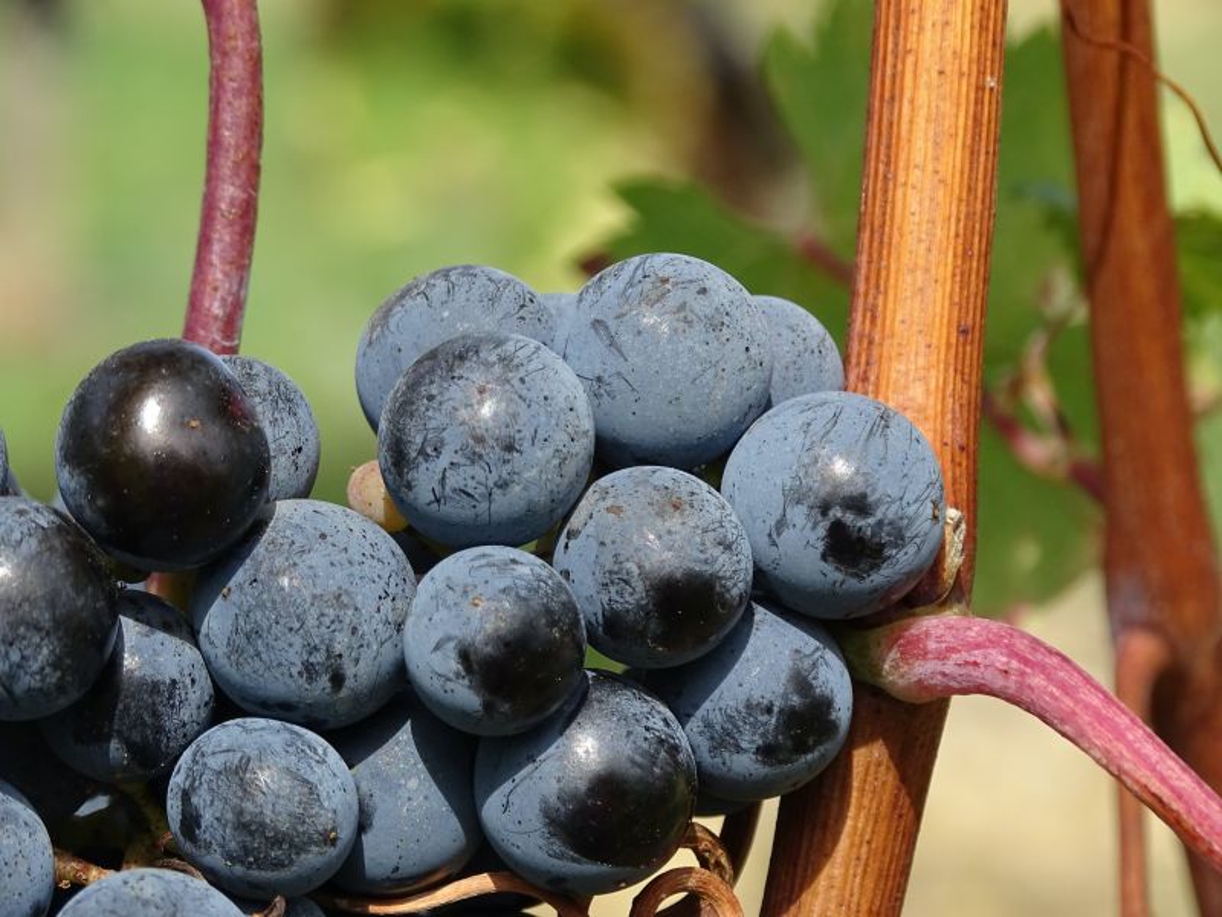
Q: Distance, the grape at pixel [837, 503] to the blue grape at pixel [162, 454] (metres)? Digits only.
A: 0.044
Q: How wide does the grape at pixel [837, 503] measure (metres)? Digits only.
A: 0.013
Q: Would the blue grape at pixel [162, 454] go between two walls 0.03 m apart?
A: yep
